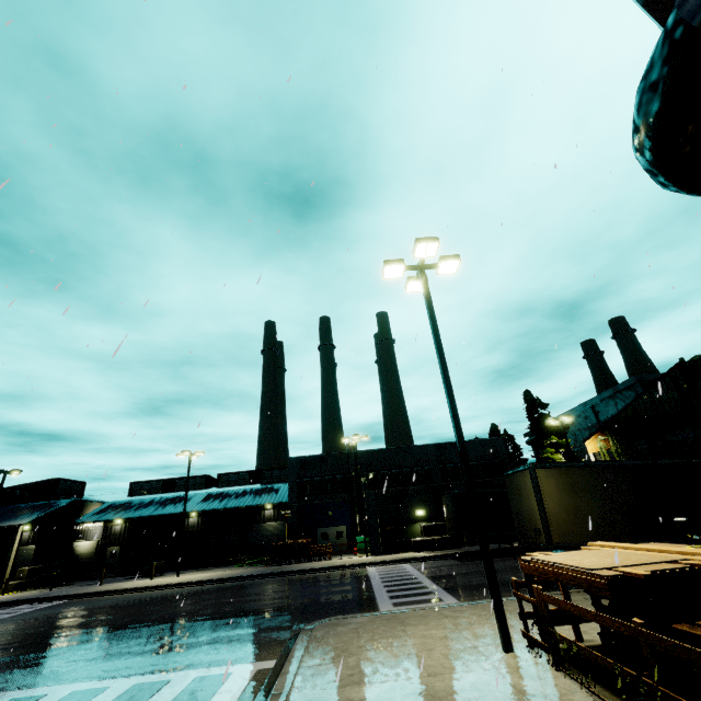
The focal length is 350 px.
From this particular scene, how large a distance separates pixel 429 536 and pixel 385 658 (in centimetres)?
2364

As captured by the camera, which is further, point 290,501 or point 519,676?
point 290,501

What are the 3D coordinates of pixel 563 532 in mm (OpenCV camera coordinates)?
(7446, 6374, 12250)

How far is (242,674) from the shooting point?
26.4ft

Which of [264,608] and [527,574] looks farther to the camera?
[264,608]

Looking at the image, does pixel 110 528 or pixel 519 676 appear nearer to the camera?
pixel 519 676

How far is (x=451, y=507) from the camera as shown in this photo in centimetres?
2381

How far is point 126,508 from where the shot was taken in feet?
137

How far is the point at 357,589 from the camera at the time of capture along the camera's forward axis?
1673 centimetres

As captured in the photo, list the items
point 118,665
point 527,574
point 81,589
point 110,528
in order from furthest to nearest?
point 110,528 > point 81,589 > point 118,665 > point 527,574

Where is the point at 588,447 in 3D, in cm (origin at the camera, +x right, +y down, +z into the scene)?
(2183, 888, 3212)

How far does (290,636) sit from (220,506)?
3342 cm

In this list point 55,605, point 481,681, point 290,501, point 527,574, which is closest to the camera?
point 481,681

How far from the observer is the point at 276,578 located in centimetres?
2355

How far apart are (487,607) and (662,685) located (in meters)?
7.46

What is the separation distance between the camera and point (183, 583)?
24.4 metres

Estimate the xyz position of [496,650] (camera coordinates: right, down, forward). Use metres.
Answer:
(3.00, 6.14, 7.18)

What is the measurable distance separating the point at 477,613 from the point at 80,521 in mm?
45544

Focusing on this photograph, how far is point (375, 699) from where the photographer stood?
225 inches

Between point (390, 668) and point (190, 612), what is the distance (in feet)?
42.1

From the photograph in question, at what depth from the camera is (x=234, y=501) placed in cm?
4100

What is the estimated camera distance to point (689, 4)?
10.2 ft

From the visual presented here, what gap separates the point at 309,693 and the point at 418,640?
3226 mm
